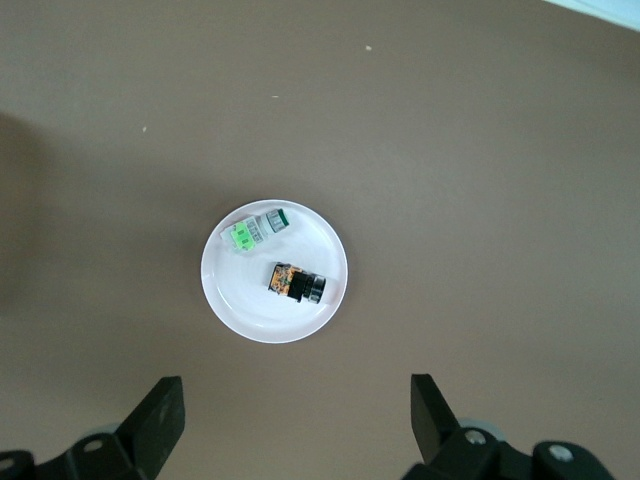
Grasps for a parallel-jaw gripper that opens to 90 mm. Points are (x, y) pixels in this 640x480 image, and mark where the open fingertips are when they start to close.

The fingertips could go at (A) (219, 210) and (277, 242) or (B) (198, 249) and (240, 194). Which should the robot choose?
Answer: A

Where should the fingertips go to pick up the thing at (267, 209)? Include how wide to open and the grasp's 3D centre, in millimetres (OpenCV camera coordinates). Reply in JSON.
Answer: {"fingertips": [[266, 295], [294, 253]], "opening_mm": 66, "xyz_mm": [-54, 42, 495]}

